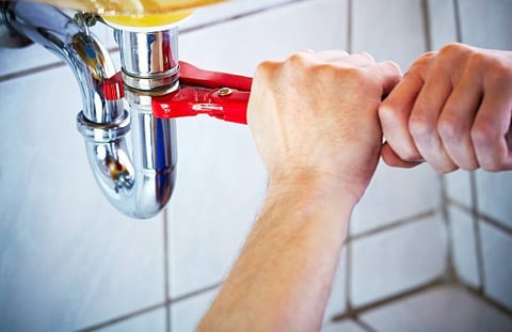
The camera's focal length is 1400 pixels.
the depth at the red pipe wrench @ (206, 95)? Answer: 130.8 cm
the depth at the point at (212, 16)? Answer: 164.0 cm
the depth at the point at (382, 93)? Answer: 128.7 cm
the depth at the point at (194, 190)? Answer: 173.5 cm
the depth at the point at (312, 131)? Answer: 128.5 cm
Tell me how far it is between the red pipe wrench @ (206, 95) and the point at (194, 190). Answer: 43.9 cm
